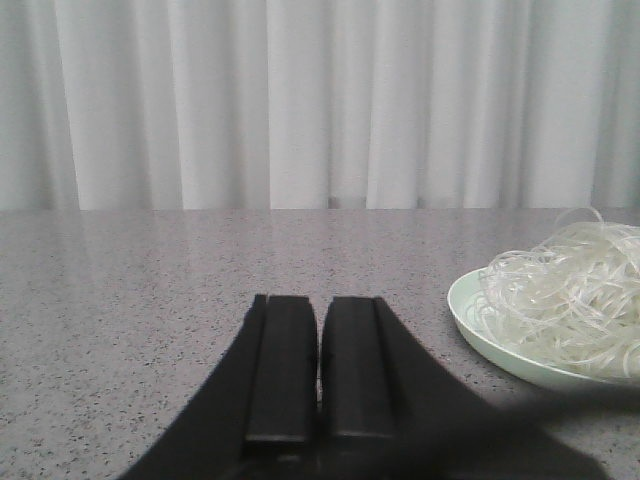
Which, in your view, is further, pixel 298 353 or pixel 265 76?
pixel 265 76

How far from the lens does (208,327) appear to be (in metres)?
0.38

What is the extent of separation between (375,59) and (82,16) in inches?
16.14

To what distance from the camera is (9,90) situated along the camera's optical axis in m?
0.71

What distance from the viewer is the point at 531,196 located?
29.43 inches

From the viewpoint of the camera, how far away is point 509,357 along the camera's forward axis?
11.67 inches

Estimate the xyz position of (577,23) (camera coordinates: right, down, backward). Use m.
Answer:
(0.347, -0.263, -0.669)

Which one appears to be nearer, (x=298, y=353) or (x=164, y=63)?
(x=298, y=353)

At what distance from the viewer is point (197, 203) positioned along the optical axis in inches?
29.79

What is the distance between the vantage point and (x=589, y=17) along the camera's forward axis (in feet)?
2.18

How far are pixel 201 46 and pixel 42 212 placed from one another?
358mm

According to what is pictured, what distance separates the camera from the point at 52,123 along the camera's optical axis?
29.36 inches

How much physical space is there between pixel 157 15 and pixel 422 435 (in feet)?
2.43

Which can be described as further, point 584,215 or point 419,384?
point 584,215

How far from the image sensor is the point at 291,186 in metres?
0.75

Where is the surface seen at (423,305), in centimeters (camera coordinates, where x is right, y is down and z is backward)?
(8.5, 7.2, -40.5)

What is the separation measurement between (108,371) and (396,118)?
1.719 feet

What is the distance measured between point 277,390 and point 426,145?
700mm

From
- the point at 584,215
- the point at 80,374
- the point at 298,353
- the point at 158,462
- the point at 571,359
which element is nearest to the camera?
the point at 158,462

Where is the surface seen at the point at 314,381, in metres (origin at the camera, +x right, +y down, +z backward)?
(-0.001, 0.029, -0.087)

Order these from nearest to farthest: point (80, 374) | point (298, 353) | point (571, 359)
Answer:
point (298, 353) < point (571, 359) < point (80, 374)

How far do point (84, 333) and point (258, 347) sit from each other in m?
0.34

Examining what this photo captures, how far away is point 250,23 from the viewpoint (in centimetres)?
69.7
